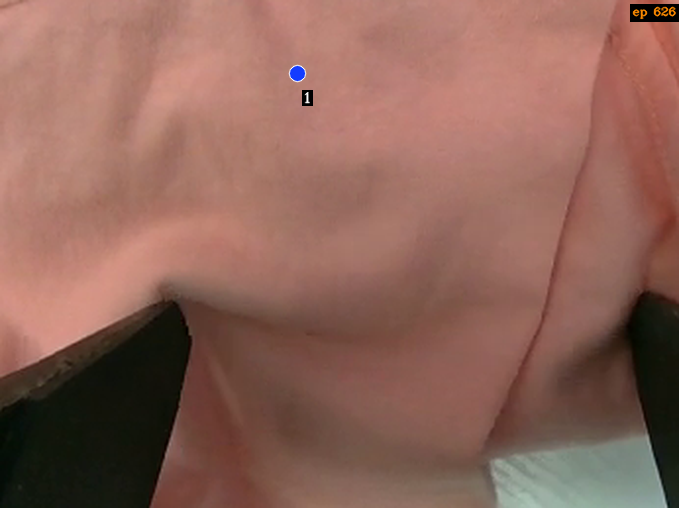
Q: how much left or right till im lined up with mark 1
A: left 17 millimetres
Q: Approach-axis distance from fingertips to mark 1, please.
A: 18 millimetres
